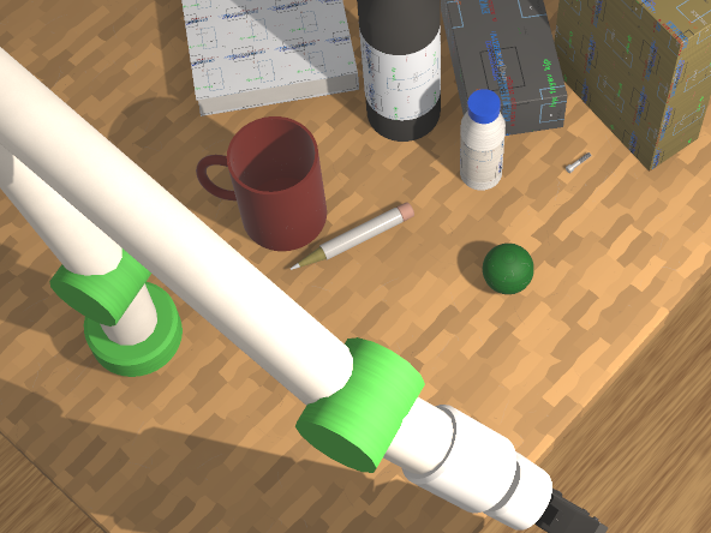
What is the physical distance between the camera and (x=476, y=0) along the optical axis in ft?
4.773

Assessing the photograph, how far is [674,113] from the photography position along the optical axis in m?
1.342

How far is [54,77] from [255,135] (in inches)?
10.93

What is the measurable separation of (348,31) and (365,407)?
23.40 inches

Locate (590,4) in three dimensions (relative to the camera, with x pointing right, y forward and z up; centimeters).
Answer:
(21.9, 133.1, 24.5)

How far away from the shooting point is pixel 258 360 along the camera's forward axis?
101.1cm

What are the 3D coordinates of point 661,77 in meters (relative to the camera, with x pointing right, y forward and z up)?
(0.278, 1.291, 0.172)

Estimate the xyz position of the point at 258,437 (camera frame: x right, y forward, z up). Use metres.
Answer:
(-0.088, 1.317, -0.157)

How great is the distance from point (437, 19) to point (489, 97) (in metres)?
0.086

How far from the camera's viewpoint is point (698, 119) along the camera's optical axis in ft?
4.572

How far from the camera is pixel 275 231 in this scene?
136.6 centimetres

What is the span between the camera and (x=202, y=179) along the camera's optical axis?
137.5 centimetres

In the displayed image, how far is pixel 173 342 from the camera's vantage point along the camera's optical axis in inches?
52.75

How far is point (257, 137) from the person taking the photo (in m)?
1.362

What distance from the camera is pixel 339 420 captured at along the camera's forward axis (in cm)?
98.9
